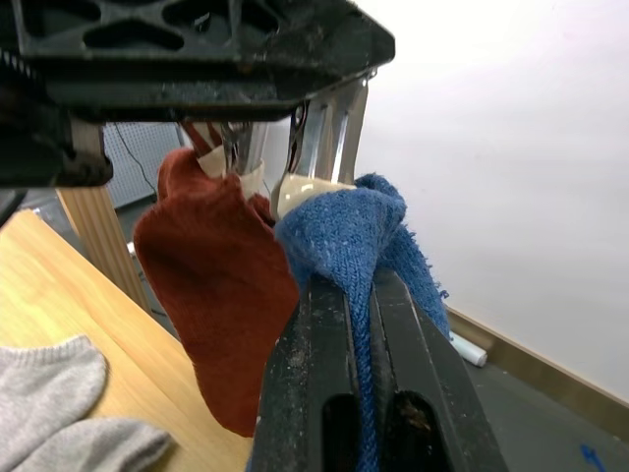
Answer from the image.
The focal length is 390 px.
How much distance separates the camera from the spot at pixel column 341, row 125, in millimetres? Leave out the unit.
95

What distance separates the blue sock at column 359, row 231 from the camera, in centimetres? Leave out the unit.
8.3

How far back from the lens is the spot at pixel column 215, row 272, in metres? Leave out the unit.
0.150

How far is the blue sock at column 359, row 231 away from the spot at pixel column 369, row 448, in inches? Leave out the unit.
1.6

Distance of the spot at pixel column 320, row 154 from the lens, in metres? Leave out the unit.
0.095

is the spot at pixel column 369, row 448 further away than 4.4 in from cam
no

